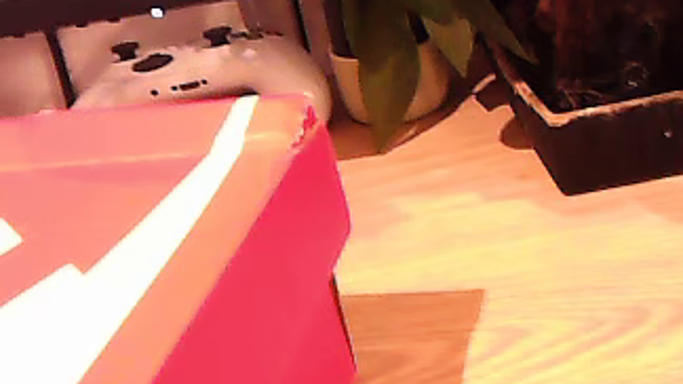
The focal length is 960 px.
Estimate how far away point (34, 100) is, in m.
0.617
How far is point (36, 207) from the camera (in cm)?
27.3
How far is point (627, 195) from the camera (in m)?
0.434
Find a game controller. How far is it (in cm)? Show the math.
Location: (230, 64)
Endpoints: (112, 65), (323, 76)
Span in the image = √((323 − 112)² + (76 − 65)²) = 211 px
Actual span ≈ 13.0 cm
Distance from the camera = focal length × actual span ÷ span in the image = 960 × 13.0 ÷ 211 = 59.1 cm
